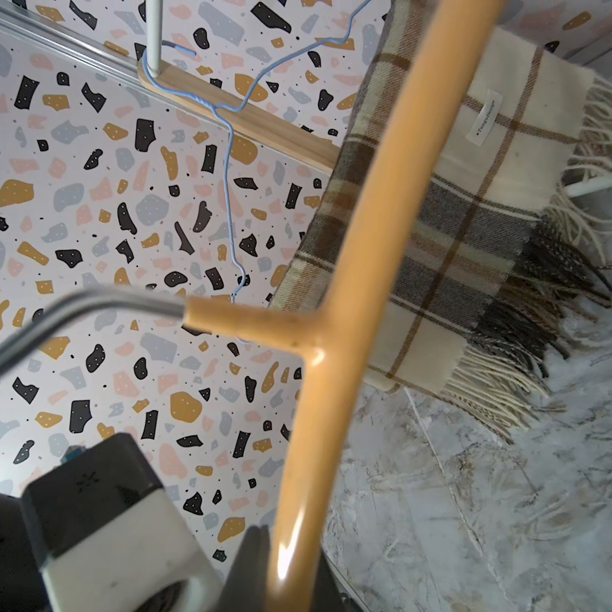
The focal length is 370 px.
Fingertips: closer than 10 inches to the brown plaid scarf? Return a boolean.
Answer:
False
